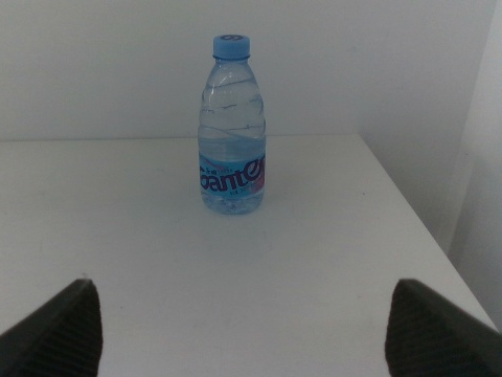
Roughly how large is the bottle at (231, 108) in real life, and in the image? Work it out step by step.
Actual size ≈ 16.5 cm
Edge pixels: (231, 35), (231, 214)
Apparent size = 214 - 35 = 179 px
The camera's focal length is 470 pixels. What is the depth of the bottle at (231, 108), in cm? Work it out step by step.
Depth = focal length × actual size / apparent size = 470 × 16.5 / 179 = 43.3 cm
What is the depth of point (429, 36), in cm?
57.5
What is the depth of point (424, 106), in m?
0.620
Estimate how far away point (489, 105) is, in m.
0.576
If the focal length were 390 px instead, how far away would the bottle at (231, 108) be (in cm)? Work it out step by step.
Depth = focal length × actual size / apparent size = 390 × 16.5 / 179 = 35.9 cm
